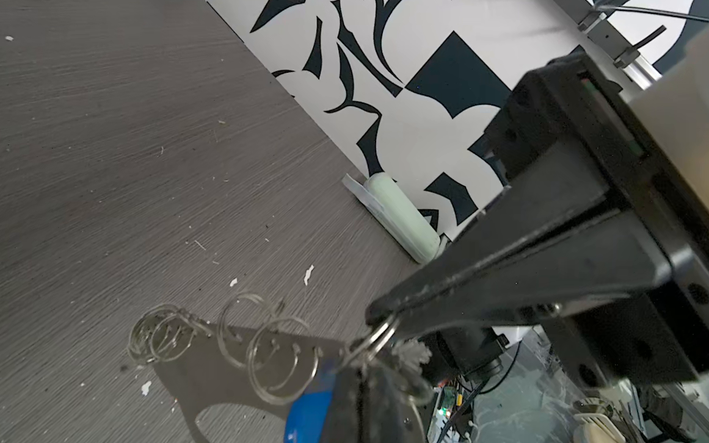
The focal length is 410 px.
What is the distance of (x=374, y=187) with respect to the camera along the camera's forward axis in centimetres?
73.3

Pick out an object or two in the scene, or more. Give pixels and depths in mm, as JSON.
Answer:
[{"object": "pale roll", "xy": [398, 216], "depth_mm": 730}]

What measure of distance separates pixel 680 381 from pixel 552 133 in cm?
7.9

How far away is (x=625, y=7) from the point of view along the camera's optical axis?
0.577 metres

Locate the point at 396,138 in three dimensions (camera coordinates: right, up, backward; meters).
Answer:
(0.088, 0.161, -0.820)

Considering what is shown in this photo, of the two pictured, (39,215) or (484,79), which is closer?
(39,215)

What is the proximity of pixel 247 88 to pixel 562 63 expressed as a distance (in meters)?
0.670

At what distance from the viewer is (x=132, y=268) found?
1.419 ft

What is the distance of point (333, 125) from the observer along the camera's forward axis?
34.11 inches

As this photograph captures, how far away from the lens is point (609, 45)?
0.590 m

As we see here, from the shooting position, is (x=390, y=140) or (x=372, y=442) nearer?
(x=372, y=442)

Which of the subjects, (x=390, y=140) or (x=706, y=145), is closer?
(x=706, y=145)

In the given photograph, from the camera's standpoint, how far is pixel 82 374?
36.3 cm

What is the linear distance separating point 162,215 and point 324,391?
432 mm

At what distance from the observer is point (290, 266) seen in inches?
22.20

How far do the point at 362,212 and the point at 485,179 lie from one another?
248 mm

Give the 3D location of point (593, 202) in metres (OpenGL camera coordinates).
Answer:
(0.068, 0.006, -0.116)

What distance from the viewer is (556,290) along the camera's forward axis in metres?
0.114
